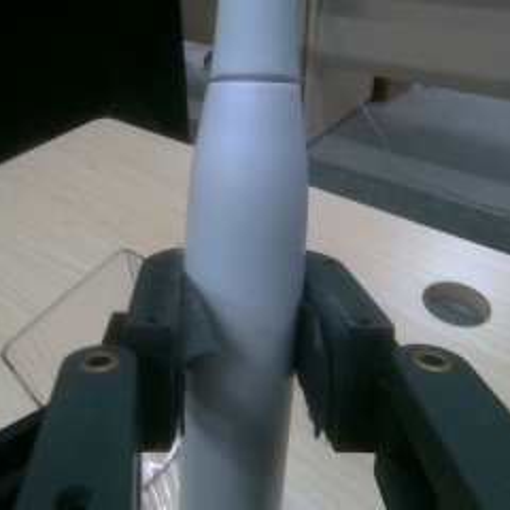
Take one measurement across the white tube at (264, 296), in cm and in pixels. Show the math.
Real span ≈ 1.9 cm
Edges: (202, 294), (298, 298)
Apparent span = sqrt((298 - 202)^2 + (298 - 294)^2) = 96 px
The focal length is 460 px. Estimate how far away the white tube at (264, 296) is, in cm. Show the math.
Distance from the camera = focal length * real span / apparent span = 460 * 1.9 / 96 = 9.1 cm
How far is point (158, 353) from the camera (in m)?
0.073
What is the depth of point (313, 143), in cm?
181.1
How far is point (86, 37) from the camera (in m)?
0.885
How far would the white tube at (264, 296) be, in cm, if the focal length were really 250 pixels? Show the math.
Distance from the camera = focal length * real span / apparent span = 250 * 1.9 / 96 = 4.9 cm
